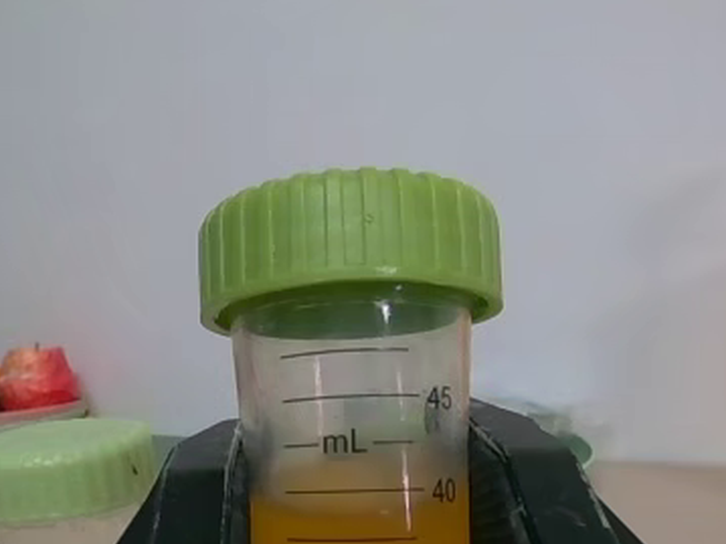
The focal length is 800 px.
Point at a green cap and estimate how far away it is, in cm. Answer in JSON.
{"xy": [340, 225], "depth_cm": 7.7}
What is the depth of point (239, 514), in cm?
7.8
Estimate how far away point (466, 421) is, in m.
0.09
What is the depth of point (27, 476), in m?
0.14
